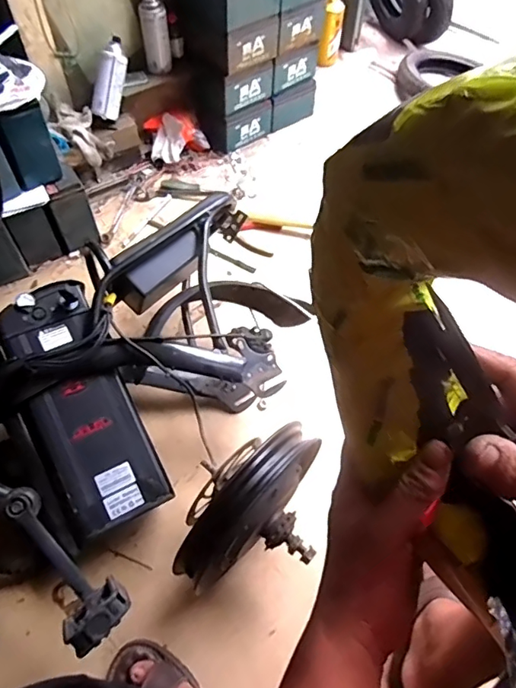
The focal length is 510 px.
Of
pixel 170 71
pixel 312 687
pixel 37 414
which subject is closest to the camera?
pixel 312 687

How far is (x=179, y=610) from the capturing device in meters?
0.767

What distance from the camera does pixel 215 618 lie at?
0.767 metres

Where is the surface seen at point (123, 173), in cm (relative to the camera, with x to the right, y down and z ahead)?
(-33.6, -42.6, 126.4)

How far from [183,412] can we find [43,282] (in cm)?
45.4

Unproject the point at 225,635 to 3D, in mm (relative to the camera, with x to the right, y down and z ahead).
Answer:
(-48, 435, 752)

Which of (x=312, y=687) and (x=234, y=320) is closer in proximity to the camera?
(x=312, y=687)

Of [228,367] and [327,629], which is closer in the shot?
[327,629]

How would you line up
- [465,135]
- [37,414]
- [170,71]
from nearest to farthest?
[465,135] < [37,414] < [170,71]

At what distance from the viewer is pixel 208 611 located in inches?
30.40

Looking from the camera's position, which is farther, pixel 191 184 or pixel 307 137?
pixel 307 137

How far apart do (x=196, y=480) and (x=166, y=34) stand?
1007mm

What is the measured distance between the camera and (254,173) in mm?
1305

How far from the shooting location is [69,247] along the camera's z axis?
112.2cm

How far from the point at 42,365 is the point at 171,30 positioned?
93.1cm

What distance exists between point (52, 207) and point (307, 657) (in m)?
0.972

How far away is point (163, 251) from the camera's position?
838 millimetres

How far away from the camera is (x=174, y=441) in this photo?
902 mm

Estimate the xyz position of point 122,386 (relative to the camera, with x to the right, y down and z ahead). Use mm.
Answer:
(-207, 64, 768)

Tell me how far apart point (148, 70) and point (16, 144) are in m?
0.469

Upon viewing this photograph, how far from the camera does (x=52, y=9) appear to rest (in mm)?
1028

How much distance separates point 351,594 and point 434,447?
0.102 meters

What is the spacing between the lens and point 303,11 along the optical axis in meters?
1.199
